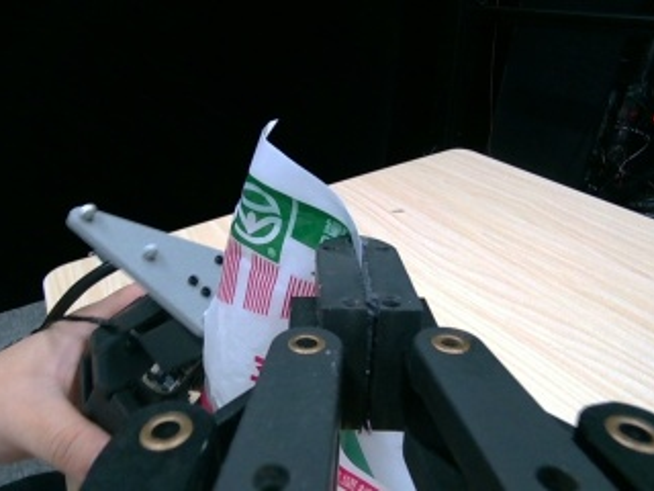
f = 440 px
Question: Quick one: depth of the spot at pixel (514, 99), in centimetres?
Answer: 145.8 cm

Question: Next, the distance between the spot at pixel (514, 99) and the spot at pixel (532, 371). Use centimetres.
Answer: 135.0 cm

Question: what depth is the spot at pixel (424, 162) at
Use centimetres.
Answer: 65.2 cm

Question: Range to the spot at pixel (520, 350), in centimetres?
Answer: 34.0 cm

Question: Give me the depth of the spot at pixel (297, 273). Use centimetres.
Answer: 12.8 cm

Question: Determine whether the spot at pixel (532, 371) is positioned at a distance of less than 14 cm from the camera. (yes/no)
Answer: no

